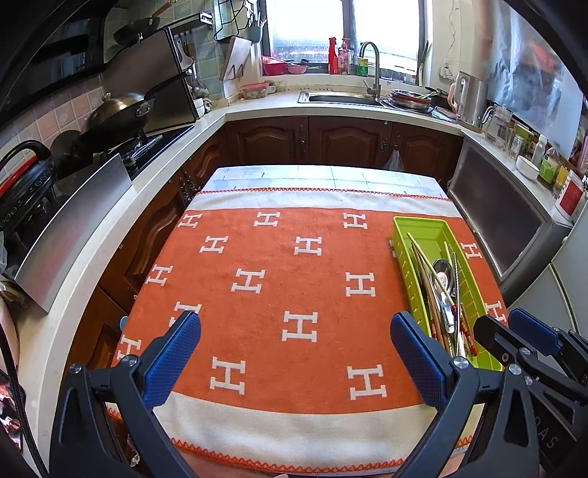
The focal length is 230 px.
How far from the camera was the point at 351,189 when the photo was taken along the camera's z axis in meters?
0.514

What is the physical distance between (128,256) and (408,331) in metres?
0.490

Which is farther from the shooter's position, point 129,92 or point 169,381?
point 129,92

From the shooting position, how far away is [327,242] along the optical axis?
39.5 cm

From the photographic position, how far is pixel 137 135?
558mm

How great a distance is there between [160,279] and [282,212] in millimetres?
270

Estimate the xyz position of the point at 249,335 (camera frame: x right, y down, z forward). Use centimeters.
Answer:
(-5.7, 11.2, 28.5)

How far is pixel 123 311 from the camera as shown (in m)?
0.360

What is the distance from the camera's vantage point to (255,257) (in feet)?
1.243

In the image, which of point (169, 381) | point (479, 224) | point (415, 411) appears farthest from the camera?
point (479, 224)

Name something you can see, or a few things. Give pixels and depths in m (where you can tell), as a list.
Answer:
- sink [342,97]: 0.982 m
- tray [422,234]: 0.382 m
- small table [294,174]: 0.572 m
- wok [117,110]

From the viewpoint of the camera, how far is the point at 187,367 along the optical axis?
25.0 cm

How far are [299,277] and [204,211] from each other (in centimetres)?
27.5

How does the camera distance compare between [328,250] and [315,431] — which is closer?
[315,431]

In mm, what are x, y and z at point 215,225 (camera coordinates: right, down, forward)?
(-154, -52, 438)

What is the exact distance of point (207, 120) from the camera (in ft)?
2.415

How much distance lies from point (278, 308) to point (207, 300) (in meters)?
0.110

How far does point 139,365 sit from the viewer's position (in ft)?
0.211
